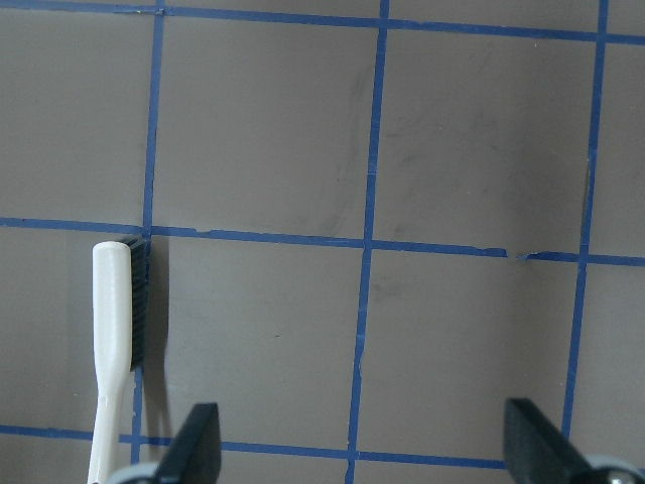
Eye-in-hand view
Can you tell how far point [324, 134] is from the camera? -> Somewhere near 506 mm.
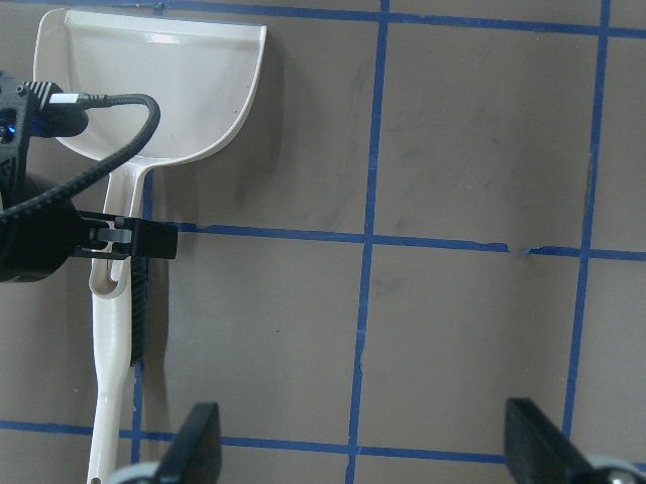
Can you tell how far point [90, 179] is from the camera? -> Somewhere near 266 mm.
